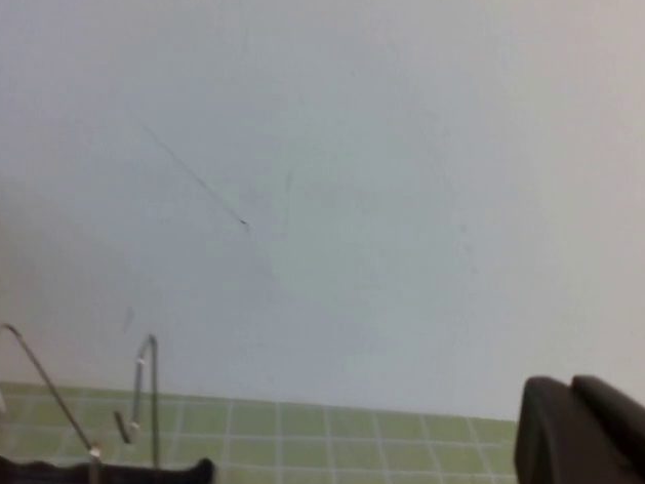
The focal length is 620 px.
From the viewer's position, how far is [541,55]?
49.3cm

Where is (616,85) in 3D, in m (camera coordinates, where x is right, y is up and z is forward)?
(0.235, 0.125, 0.505)

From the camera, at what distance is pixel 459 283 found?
1.886ft

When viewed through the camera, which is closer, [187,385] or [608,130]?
[608,130]

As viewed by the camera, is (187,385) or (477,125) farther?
(187,385)

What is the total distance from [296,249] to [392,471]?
21.6cm

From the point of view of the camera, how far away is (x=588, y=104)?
1.672 ft

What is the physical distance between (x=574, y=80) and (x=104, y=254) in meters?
0.424

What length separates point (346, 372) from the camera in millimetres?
614

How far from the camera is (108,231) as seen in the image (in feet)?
1.809

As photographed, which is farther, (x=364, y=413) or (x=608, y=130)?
(x=364, y=413)

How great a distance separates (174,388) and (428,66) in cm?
38.7

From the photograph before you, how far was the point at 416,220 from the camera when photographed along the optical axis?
54.9 cm

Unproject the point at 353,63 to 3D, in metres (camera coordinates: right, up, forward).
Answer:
(0.024, 0.140, 0.492)

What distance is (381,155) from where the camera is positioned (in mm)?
524

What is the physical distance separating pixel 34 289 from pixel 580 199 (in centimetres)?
49.7

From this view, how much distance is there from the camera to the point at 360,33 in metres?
0.483

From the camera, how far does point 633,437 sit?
0.092 meters

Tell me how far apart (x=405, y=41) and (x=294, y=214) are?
0.168 m

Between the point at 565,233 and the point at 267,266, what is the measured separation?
10.52 inches

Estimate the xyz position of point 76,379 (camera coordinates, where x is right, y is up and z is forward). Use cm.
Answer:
(-24.3, -13.6, 61.5)
